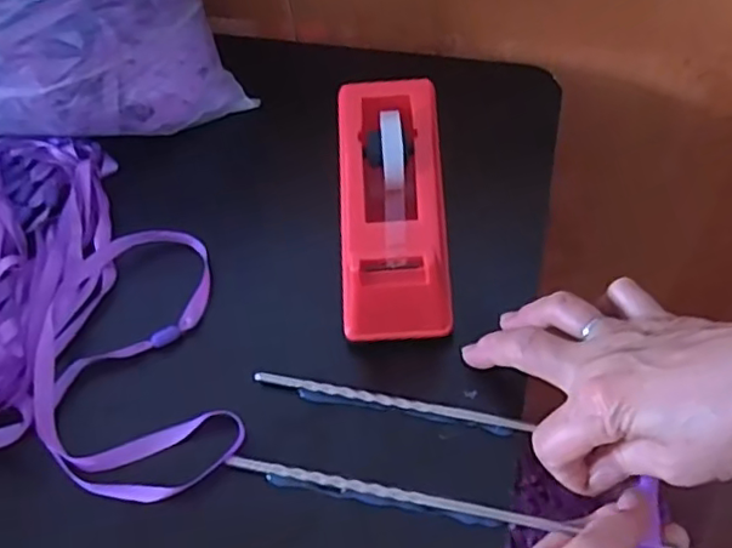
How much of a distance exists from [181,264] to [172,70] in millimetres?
137

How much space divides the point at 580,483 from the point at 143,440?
8.83 inches

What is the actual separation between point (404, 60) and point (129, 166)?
21.8 cm

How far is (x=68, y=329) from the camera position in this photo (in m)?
0.416

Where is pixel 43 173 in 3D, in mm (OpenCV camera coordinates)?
(-223, -69, 503)

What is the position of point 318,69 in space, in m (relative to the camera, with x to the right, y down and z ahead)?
(-0.036, -0.159, 0.552)

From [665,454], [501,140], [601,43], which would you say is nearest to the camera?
[665,454]

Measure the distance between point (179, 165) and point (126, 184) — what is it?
1.53 inches

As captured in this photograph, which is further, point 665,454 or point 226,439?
point 226,439

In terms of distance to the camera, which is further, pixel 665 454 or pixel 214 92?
pixel 214 92

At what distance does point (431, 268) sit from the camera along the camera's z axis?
0.356 meters

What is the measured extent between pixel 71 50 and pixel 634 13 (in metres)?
0.393

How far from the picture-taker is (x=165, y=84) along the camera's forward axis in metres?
0.494

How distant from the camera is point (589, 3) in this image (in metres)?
0.524

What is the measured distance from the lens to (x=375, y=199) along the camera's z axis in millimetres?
390

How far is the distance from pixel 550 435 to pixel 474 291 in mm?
152

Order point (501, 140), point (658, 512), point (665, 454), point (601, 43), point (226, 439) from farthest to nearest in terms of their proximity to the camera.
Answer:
1. point (601, 43)
2. point (501, 140)
3. point (226, 439)
4. point (658, 512)
5. point (665, 454)

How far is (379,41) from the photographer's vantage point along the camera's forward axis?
1.980 ft

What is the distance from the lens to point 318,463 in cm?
35.9

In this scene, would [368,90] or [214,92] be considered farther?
[214,92]

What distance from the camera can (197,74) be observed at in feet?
1.702

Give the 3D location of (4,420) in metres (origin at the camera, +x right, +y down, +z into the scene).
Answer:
(-0.192, 0.078, 0.387)

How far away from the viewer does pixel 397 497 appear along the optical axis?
13.59 inches
